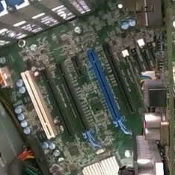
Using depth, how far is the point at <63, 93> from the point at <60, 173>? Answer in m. 0.101 meters
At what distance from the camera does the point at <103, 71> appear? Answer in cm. 36.4 centimeters
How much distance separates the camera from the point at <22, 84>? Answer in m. 0.374 meters
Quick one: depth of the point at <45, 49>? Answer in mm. 375 millimeters
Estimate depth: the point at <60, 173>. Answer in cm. 38.1 centimeters
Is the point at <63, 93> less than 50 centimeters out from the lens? yes
